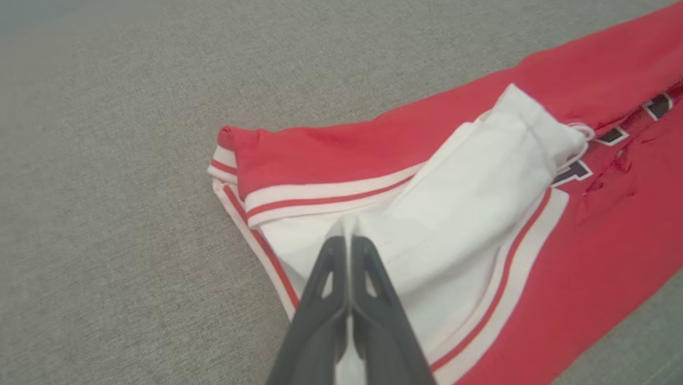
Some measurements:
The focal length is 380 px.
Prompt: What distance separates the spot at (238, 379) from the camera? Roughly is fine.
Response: About 169 mm.

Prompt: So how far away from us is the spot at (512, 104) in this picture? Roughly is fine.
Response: About 152 mm.

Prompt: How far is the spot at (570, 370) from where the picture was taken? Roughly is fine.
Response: Close to 181 mm.

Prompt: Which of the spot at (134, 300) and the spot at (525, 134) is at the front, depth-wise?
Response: The nearer one is the spot at (525, 134).

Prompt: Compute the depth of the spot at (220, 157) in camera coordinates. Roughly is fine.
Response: Roughly 208 mm from the viewpoint.

